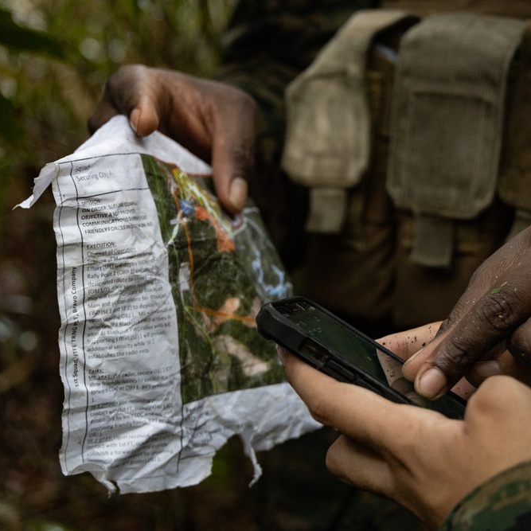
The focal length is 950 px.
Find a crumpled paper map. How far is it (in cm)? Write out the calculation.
Position in the image: (160, 317)
Edge pixels: (122, 116), (195, 482)
Apparent size = sqrt((195 - 122)**2 + (482 - 116)**2) = 373 px
True size ~ 22.1 cm
Distance from the camera = focal length * true size / apparent size = 950 * 22.1 / 373 = 56.3 cm
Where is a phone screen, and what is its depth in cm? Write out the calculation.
Position in the image: (362, 353)
Edge pixels: (286, 304), (461, 415)
Apparent size = sqrt((461 - 286)**2 + (415 - 304)**2) = 207 px
True size ~ 11.2 cm
Distance from the camera = focal length * true size / apparent size = 950 * 11.2 / 207 = 51.4 cm
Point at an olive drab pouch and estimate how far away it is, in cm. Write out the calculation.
Position in the image: (448, 125)
Edge pixels: (427, 266), (465, 13)
Apparent size = sqrt((465 - 427)**2 + (266 - 13)**2) = 256 px
True size ~ 21.5 cm
Distance from the camera = focal length * true size / apparent size = 950 * 21.5 / 256 = 79.8 cm
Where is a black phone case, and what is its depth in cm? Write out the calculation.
Position in the image: (322, 351)
Edge pixels: (259, 311), (412, 402)
Apparent size = sqrt((412 - 259)**2 + (402 - 311)**2) = 178 px
True size ~ 9.2 cm
Distance from the camera = focal length * true size / apparent size = 950 * 9.2 / 178 = 49.1 cm
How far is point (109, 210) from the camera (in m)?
0.547
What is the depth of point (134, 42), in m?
0.936
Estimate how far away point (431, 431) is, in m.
0.433
